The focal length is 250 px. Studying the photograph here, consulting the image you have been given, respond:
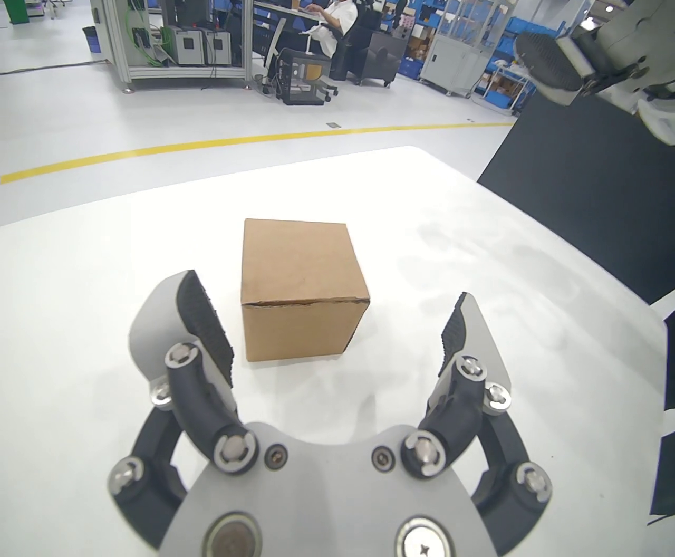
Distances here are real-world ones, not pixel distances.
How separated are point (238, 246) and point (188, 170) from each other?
1.559m

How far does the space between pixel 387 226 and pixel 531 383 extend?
0.251 m

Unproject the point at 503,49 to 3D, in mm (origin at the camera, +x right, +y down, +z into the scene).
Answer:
(3809, -5104, 5029)

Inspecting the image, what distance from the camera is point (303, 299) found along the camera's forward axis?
0.511ft

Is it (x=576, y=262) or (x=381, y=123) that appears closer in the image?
(x=576, y=262)

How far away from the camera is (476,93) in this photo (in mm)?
5716

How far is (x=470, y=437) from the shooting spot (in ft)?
0.215

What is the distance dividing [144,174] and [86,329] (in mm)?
1606

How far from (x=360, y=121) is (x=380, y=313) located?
9.967ft

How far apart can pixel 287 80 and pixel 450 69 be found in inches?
171.54

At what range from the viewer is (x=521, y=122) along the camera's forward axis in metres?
0.841

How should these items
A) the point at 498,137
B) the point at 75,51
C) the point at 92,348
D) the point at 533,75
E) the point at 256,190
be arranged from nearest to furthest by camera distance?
the point at 533,75 < the point at 92,348 < the point at 256,190 < the point at 75,51 < the point at 498,137

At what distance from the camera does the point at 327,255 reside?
18.4 centimetres

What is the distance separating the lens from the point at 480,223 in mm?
426

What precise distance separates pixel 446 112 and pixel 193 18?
11.936ft

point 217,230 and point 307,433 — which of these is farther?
point 217,230

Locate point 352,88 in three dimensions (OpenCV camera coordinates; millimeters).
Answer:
(328, -2828, 3589)

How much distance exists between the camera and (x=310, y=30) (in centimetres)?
241.2

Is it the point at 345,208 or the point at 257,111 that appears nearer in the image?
the point at 345,208

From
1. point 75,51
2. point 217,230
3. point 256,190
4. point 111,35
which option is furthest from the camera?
point 75,51

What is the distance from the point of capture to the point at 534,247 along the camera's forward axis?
16.25 inches

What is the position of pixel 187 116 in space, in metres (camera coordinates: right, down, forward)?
(-1.138, -1.332, 1.949)

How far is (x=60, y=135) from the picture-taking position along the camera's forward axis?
4.836 ft
